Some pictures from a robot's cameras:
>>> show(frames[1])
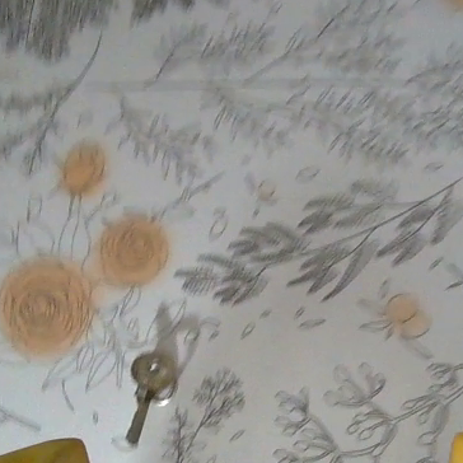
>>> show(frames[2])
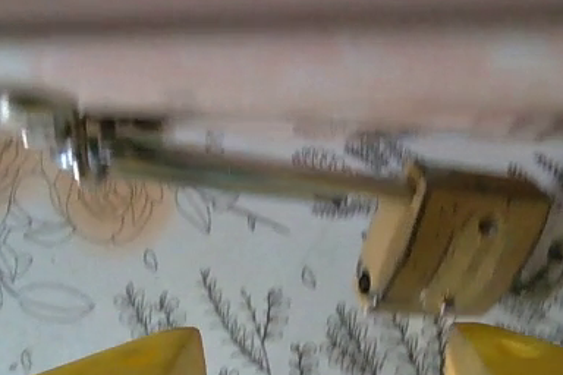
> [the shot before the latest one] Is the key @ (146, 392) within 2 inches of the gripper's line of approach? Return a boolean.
false
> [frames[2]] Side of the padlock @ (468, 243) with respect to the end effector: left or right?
The answer is right.
